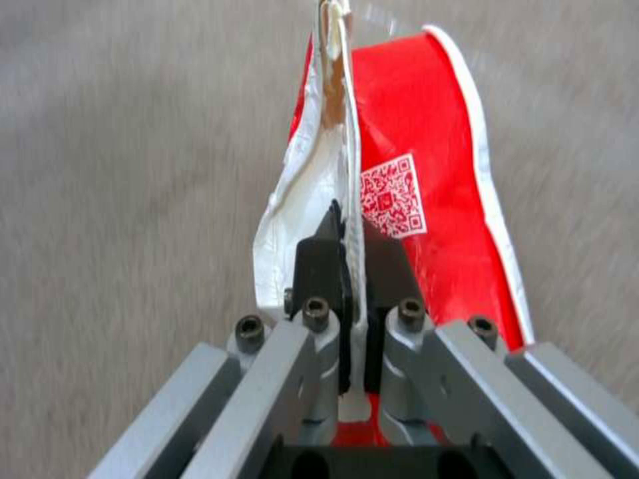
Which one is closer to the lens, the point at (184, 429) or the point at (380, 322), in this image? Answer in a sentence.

Between the point at (184, 429) and the point at (380, 322), the one closer to the camera is the point at (184, 429).

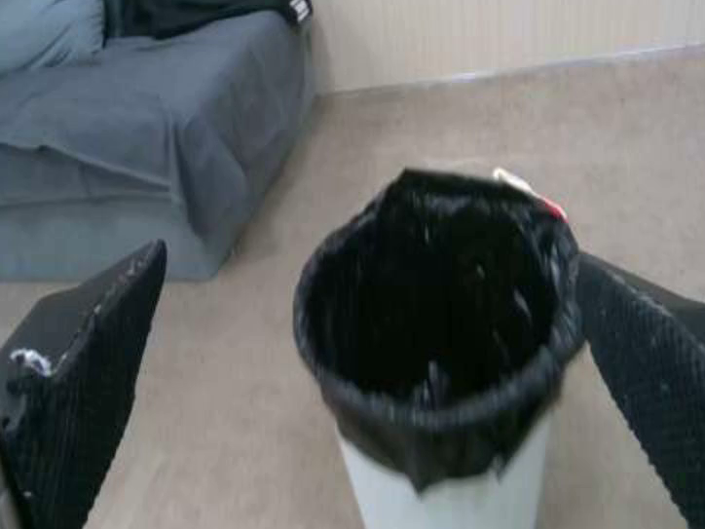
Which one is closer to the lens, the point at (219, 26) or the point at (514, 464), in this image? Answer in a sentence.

Between the point at (219, 26) and the point at (514, 464), the one closer to the camera is the point at (514, 464).

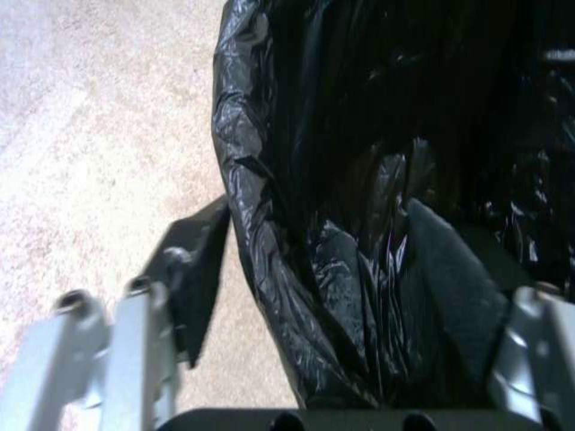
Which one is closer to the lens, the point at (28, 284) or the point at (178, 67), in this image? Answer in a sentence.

Between the point at (28, 284) and the point at (178, 67), the one closer to the camera is the point at (28, 284).

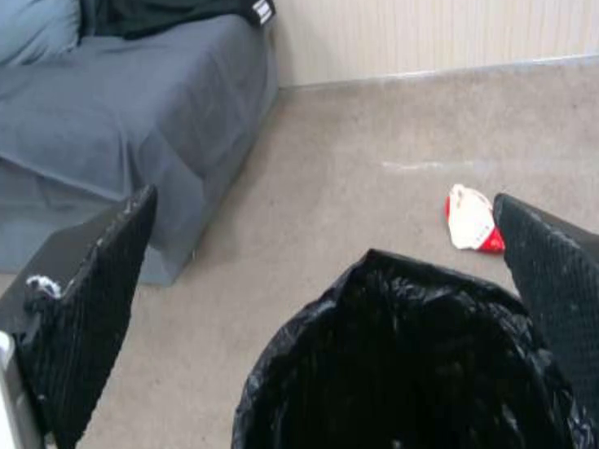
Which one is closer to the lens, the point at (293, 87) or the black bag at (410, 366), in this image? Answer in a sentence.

Between the point at (293, 87) and the black bag at (410, 366), the one closer to the camera is the black bag at (410, 366).

